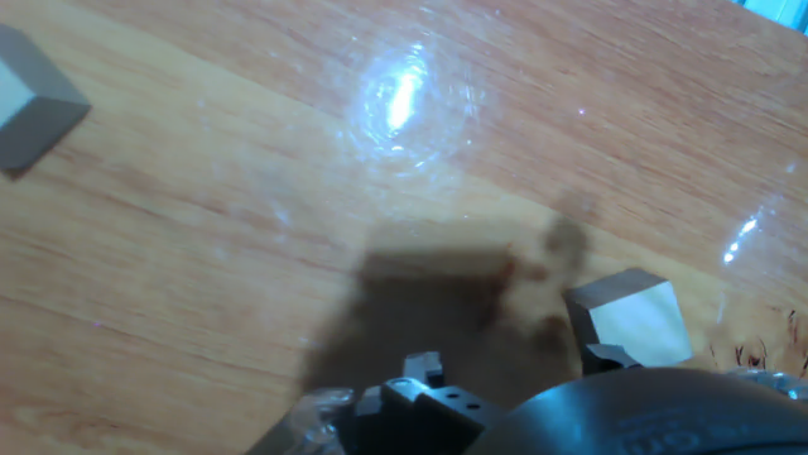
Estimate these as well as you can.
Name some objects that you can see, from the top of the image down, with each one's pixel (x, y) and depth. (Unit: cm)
- gray cube: [39, 105]; 30.5 cm
- gray cube: [635, 310]; 33.0 cm

